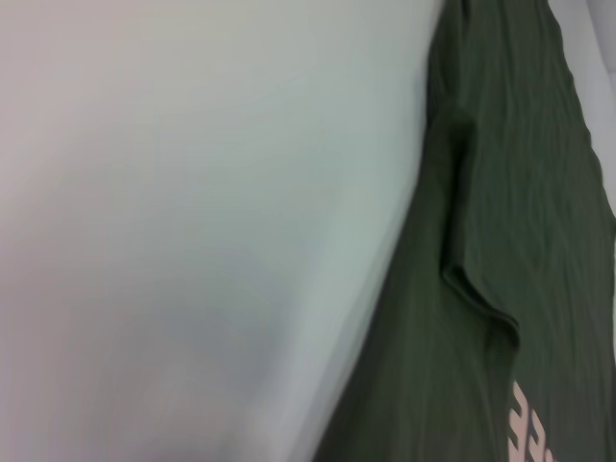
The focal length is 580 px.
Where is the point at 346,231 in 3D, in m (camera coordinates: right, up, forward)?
(0.019, 0.001, 0.244)

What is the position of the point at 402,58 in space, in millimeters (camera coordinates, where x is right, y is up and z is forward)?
(55, 95, 318)

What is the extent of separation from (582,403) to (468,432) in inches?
10.92

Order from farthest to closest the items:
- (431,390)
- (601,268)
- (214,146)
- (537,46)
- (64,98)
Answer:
(601,268), (537,46), (431,390), (214,146), (64,98)

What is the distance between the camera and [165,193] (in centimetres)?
16.5

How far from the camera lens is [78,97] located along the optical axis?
14.6 cm

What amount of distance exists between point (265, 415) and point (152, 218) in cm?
7.3

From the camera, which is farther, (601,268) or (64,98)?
(601,268)

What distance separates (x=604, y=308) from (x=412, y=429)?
1.737 feet

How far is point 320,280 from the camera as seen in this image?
0.222 m

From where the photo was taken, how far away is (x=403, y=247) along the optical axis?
0.938 feet

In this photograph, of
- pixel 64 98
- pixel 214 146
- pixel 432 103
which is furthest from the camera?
pixel 432 103

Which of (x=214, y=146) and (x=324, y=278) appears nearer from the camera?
(x=214, y=146)

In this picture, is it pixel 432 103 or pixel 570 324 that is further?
pixel 570 324

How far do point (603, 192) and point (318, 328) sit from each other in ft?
2.265

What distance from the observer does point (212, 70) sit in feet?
0.618

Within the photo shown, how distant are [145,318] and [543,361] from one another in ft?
1.243

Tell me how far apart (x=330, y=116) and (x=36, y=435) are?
0.167 metres

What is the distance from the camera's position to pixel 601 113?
900 mm

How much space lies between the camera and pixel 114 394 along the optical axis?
142 millimetres

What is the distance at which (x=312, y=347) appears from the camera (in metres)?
0.211

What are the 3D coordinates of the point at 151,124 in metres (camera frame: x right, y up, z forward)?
(-0.042, 0.031, 0.165)

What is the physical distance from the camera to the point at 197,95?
0.181 metres
